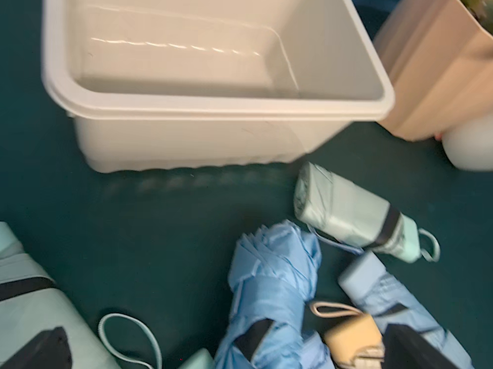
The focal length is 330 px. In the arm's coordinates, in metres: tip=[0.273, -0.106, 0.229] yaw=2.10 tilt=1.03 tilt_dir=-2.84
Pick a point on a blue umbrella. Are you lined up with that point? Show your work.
Blue umbrella: pixel (277, 257)
Where the gripper would land if it went straight down: (134, 335)
Gap right in the picture ≈ 0.101 m
Gap up in the picture ≈ 0.052 m
Picture right, in the arm's axes = (cos(yaw), sin(yaw)) = (cos(2.10), sin(2.10)) = (-0.505, 0.863)
Picture up, in the arm's axes = (-sin(yaw), cos(yaw)) = (-0.863, -0.505)
Move = gap right × picture right + gap up × picture up = 0.101 × (-0.505, 0.863) + 0.052 × (-0.863, -0.505) = (-0.096, 0.061) m
Goal = tip + move = (0.273, -0.106) + (-0.096, 0.061) = (0.177, -0.045) m
Distance to move = √((-0.096)² + 0.061²) = 0.114 m
Lined up (within 0.02 m)? 0.114 ≥ 0.02, so no
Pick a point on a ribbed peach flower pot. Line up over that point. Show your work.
Ribbed peach flower pot: pixel (452, 74)
Where the gripper would land if it went straight down: (134, 335)
Gap right in the picture ≈ 0.319 m
Gap up in the picture ≈ 0.249 m
Picture right, in the arm's axes = (cos(yaw), sin(yaw)) = (cos(2.10), sin(2.10)) = (-0.505, 0.863)
Picture up, in the arm's axes = (-sin(yaw), cos(yaw)) = (-0.863, -0.505)
Move = gap right × picture right + gap up × picture up = 0.319 × (-0.505, 0.863) + 0.249 × (-0.863, -0.505) = (-0.376, 0.150) m
Goal = tip + move = (0.273, -0.106) + (-0.376, 0.150) = (-0.103, 0.044) m
Distance to move = √((-0.376)² + 0.150²) = 0.405 m
Lined up before the move (within 0.02 m)? 0.405 ≥ 0.02, so no
